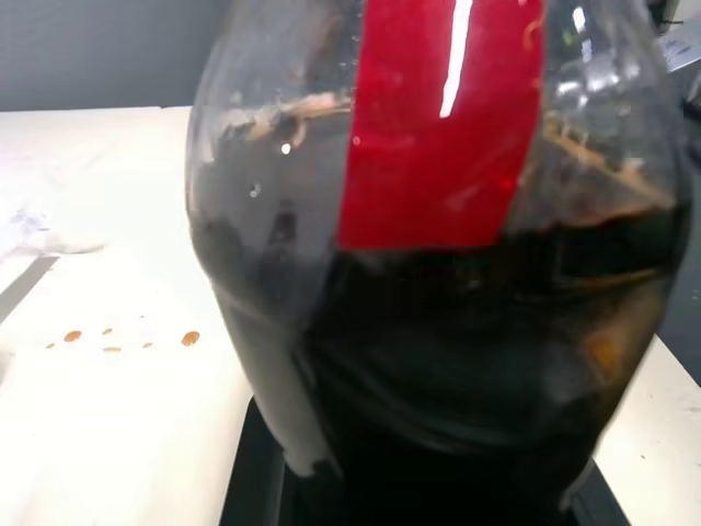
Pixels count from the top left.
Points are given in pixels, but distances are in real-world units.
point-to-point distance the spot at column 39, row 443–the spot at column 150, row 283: 0.11 meters
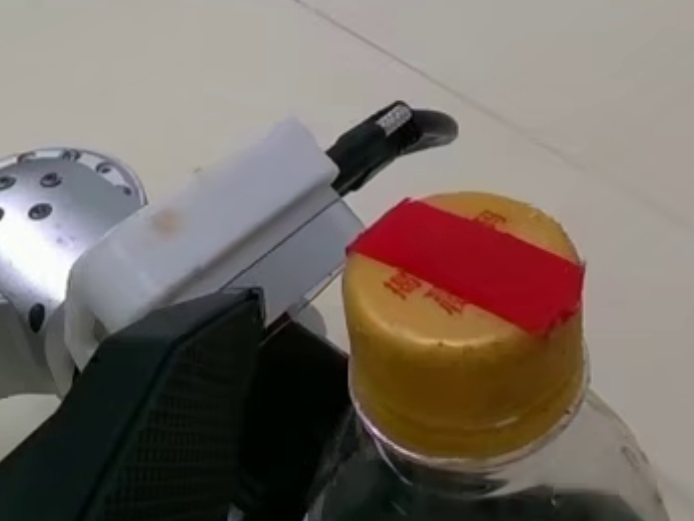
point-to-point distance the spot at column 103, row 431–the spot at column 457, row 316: 0.04 meters
